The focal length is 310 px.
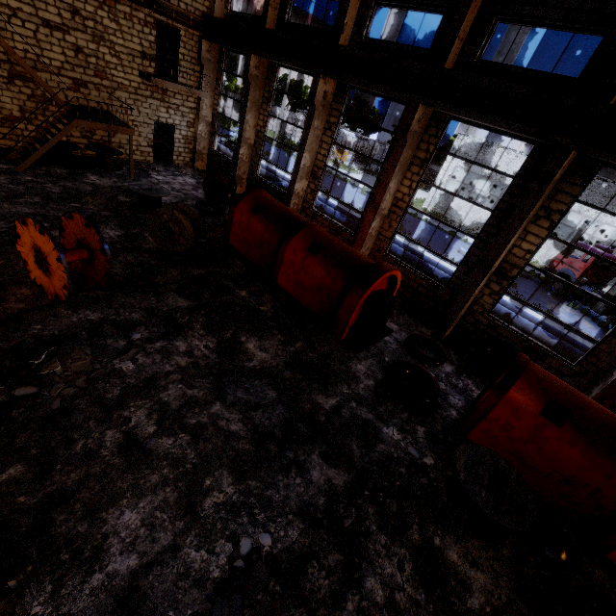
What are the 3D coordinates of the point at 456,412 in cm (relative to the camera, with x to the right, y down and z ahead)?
(403, 283, 834)

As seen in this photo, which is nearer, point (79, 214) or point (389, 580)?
point (389, 580)

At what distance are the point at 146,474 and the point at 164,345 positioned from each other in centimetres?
300

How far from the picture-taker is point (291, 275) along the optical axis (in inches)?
405

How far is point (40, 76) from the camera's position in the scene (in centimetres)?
1221

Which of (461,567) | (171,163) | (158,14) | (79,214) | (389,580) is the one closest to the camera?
(389,580)

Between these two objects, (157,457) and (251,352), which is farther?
(251,352)

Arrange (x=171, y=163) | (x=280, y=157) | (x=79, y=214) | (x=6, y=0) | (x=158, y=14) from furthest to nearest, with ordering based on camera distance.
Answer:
(x=280, y=157) > (x=171, y=163) > (x=158, y=14) > (x=6, y=0) > (x=79, y=214)

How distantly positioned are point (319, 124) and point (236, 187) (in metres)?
5.29

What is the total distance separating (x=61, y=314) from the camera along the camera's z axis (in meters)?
7.00

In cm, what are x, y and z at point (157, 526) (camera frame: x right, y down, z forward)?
(-217, 315, 443)

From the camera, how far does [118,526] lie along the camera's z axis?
4.33 metres

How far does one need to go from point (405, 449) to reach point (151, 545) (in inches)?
199

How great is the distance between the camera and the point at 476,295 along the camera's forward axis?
1086cm

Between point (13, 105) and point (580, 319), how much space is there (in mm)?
31959

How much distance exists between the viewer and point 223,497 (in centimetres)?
501

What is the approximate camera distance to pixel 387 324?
37.1ft

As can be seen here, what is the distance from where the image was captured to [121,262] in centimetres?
928

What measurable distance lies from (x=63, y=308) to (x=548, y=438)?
10974 millimetres

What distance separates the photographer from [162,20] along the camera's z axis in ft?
48.7

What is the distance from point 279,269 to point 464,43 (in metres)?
9.00

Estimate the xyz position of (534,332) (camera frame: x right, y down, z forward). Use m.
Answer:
(9.30, 1.01, 12.63)

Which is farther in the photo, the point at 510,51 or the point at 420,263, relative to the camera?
the point at 510,51
